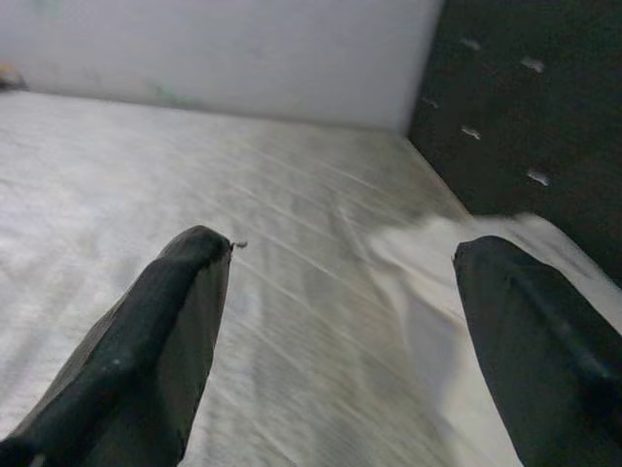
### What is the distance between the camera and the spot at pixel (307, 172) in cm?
102.0 cm

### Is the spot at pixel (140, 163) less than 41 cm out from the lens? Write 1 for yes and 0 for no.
0

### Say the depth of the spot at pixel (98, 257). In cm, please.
63.6 cm

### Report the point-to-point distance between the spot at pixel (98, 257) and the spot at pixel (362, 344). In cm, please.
44.1 cm

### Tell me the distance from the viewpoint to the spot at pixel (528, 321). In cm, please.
7.2 cm

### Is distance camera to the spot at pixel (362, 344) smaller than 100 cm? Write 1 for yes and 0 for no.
1

